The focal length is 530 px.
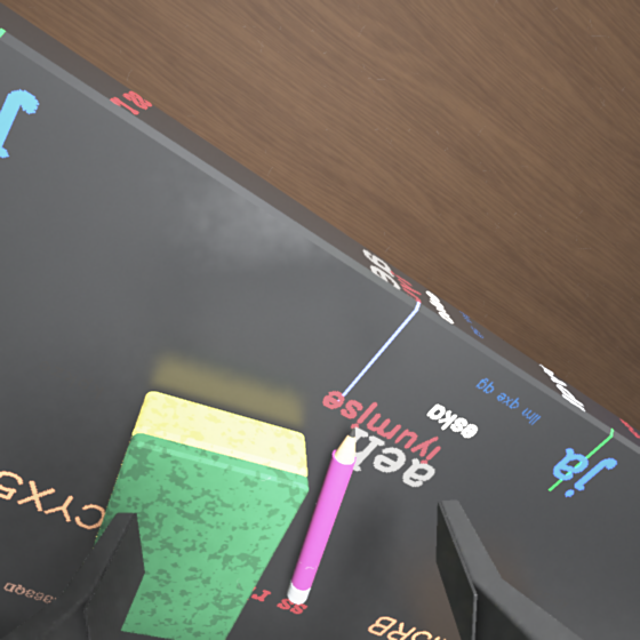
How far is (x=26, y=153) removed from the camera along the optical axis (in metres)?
0.141

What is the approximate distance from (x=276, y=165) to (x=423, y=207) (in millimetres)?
322

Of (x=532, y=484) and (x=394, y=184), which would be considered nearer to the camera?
(x=532, y=484)

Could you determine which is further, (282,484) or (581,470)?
(581,470)

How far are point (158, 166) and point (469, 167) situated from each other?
41.34 inches

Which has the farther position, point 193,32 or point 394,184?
point 394,184

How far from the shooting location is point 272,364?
178mm

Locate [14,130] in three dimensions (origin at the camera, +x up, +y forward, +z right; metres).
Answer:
(0.049, 0.138, -0.079)

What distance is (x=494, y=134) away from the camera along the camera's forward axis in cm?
107.0

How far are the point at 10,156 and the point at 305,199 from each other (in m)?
0.981

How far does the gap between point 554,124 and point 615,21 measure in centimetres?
19.7

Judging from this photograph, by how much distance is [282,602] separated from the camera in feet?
0.777

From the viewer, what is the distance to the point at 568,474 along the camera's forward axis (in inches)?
8.44

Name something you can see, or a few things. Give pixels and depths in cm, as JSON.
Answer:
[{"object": "pen", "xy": [322, 519], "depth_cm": 20.2}, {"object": "sponge", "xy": [204, 512], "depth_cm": 16.9}]

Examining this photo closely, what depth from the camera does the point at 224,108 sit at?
100.4 centimetres

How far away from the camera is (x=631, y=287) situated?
1.264m

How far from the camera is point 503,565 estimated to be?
0.237 m

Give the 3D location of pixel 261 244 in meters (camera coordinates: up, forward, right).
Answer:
(0.023, 0.158, -0.017)
